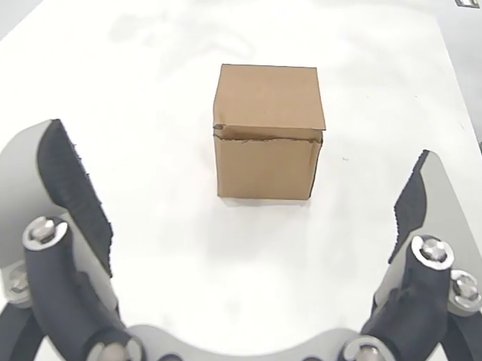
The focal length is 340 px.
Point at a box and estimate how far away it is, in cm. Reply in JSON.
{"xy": [269, 117], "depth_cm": 23.9}
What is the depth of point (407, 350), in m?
0.065
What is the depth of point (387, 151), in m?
0.322
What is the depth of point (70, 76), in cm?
40.7
